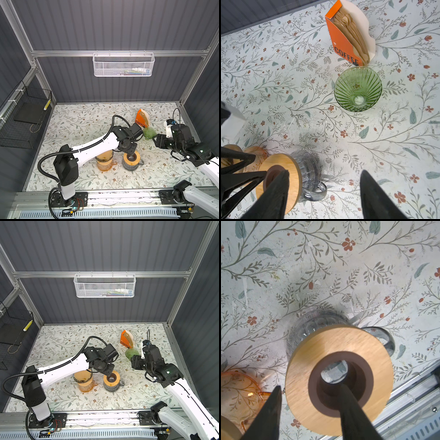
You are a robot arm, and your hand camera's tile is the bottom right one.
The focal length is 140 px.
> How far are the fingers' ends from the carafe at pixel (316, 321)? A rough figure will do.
~12 centimetres
